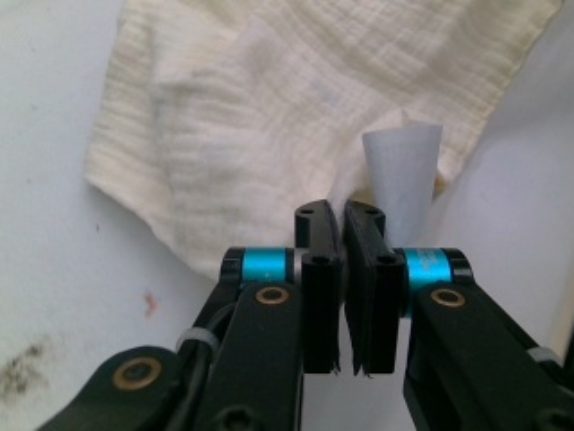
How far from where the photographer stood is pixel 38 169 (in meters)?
0.23

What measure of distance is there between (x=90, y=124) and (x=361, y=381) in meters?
0.21

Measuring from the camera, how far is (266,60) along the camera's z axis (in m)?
0.19

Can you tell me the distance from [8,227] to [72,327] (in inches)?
2.93

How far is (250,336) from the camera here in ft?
0.20

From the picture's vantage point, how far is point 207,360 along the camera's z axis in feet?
0.21

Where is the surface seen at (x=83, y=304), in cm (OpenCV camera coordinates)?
(-9.1, 4.0, 17.6)

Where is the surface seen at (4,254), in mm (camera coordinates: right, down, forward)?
(-139, 19, 194)

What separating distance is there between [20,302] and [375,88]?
197 millimetres

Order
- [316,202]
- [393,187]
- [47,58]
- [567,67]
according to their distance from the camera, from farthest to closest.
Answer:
[47,58]
[567,67]
[393,187]
[316,202]

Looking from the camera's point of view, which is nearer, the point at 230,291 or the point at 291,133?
the point at 230,291

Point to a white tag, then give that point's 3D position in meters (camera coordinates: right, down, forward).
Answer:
[402, 166], at (0.045, -0.019, 0.149)

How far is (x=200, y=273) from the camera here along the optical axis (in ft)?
0.55

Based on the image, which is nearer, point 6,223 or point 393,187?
point 393,187

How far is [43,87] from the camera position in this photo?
269 millimetres

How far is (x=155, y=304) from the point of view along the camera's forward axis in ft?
0.57

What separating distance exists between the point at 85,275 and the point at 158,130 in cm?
7.6

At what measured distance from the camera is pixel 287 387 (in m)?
0.05
